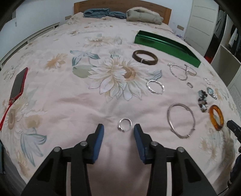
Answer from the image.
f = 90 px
From the look of it, the bed near (68, 105) is 12.8 cm from the camera.
The estimated depth of the spot at pixel (133, 102) from the camera is 14.5 cm.
Seen from the camera, the spot at pixel (83, 63) lies at a depth of 19.4 cm.
In this photo, of the spot at pixel (178, 155) and the spot at pixel (108, 56), the one closer to the camera is the spot at pixel (178, 155).
